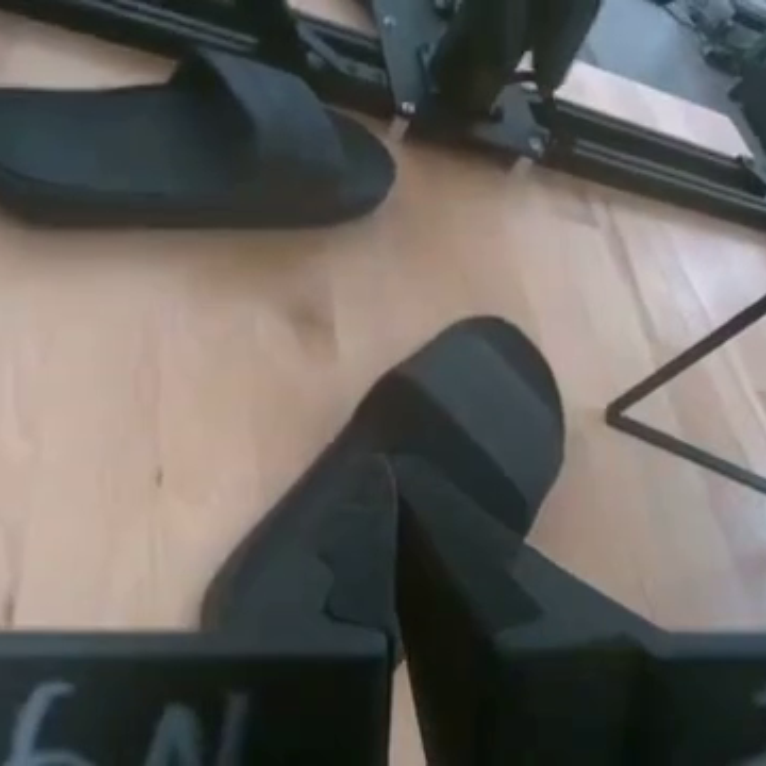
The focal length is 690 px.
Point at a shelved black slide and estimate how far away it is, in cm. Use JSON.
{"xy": [213, 150], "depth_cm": 36.0}
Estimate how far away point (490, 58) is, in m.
0.470
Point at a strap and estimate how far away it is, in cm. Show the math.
Position in the image: (298, 150)
Edges: (208, 50), (329, 186)
Apparent size = sqrt((329 - 208)**2 + (186 - 50)**2) = 182 px
Actual size ~ 9.5 cm
Depth = focal length * actual size / apparent size = 690 * 9.5 / 182 = 36.0 cm
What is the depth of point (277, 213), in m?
0.383
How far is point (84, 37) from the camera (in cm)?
42.6
